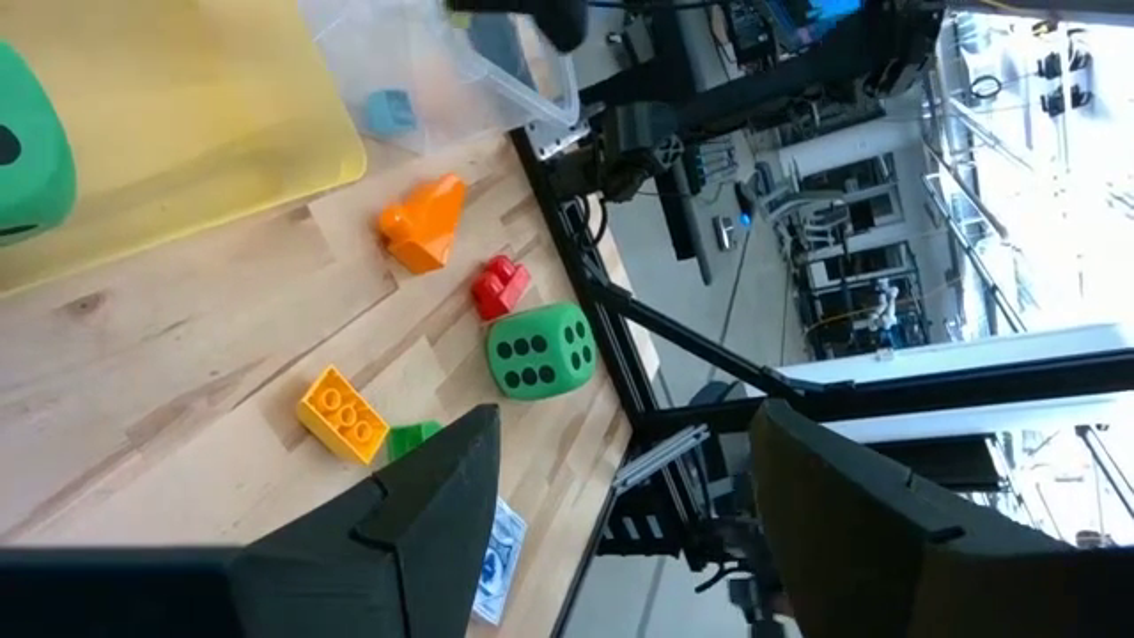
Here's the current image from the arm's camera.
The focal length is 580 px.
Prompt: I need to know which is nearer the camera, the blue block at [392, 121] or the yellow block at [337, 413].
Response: yellow block

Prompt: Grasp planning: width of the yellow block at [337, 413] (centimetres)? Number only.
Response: 3.6

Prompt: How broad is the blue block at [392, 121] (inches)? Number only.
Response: 1.4

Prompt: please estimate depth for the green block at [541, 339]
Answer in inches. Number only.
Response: 20.7

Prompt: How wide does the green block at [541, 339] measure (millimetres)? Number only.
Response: 102

